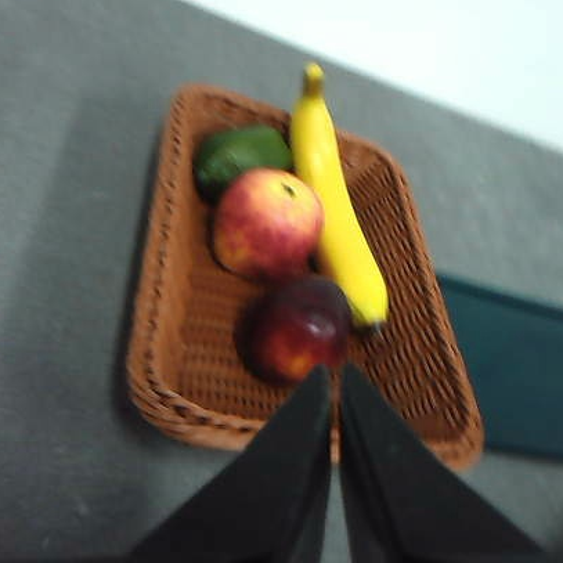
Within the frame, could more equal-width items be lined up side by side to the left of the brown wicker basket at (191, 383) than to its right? no
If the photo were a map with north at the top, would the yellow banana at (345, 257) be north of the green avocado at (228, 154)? no
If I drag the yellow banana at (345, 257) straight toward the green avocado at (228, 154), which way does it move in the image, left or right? left
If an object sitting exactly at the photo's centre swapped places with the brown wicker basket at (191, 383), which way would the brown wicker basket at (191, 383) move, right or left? right
